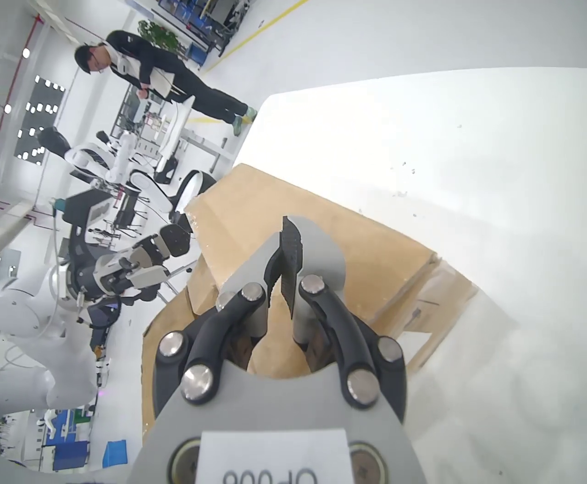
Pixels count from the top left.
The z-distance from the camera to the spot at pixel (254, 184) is 10.3 inches.
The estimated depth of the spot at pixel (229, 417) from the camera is 2.0 inches.
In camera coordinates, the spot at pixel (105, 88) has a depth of 182.0 inches.
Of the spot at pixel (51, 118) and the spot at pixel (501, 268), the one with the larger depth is the spot at pixel (51, 118).
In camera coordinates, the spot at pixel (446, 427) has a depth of 7.7 inches.
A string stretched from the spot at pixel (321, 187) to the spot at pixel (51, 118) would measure 270.8 inches.
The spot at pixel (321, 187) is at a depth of 16.6 inches.
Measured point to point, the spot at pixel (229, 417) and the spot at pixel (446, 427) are 10.6 inches apart.
